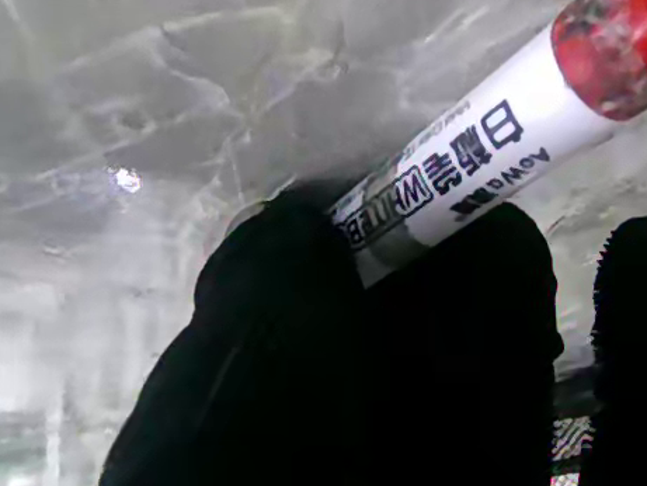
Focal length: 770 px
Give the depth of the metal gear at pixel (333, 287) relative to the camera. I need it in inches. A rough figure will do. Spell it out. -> Can't see any metal gear.
